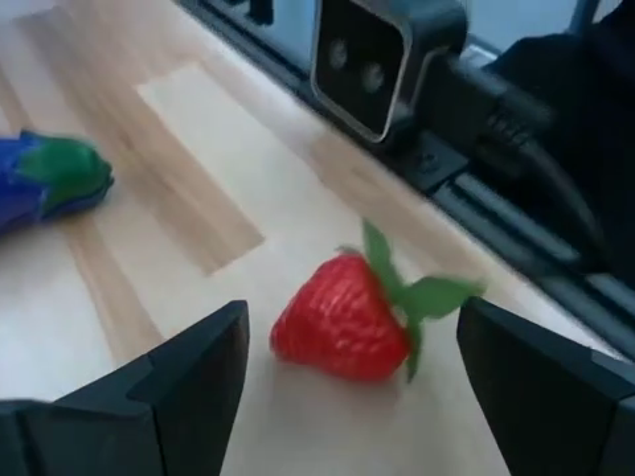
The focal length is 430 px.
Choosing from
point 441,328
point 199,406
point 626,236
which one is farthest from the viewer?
point 626,236

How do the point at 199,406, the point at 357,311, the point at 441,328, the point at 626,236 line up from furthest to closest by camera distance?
the point at 626,236 > the point at 441,328 > the point at 357,311 > the point at 199,406

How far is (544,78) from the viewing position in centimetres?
56.7

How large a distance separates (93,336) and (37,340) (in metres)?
0.016

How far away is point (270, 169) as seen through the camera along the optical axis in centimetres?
16.9

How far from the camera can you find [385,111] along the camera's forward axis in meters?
0.151

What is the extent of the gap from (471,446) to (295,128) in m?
0.135

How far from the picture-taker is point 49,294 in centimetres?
13.4

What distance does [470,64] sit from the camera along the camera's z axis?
0.135 m

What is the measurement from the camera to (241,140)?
0.180 meters

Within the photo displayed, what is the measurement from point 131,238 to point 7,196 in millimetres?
39

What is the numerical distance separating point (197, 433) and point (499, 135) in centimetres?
11.8

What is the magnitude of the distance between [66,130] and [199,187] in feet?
0.237

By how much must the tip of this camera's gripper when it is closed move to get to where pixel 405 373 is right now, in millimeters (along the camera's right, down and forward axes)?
(16, 18, 10)

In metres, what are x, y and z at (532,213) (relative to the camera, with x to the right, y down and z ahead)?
(0.076, -0.009, 0.153)

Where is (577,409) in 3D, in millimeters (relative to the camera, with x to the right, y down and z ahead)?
(39, 26, 65)

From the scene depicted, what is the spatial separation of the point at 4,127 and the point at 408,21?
0.174m

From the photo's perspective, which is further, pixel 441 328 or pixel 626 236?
pixel 626 236

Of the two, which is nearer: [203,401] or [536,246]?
[203,401]

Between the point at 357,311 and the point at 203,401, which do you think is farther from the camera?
the point at 357,311

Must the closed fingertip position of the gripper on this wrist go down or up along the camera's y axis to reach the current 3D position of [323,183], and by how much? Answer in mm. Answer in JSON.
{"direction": "up", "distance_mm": 41}

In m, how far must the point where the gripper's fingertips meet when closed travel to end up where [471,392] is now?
0.041

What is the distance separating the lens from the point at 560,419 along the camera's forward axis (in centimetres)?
6.9

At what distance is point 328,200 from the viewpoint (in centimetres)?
16.0

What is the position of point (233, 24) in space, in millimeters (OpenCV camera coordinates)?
(-47, -119, 238)

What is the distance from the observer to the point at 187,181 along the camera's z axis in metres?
0.165

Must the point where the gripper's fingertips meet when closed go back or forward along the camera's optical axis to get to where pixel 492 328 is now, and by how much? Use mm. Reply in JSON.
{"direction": "back", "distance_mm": 21}
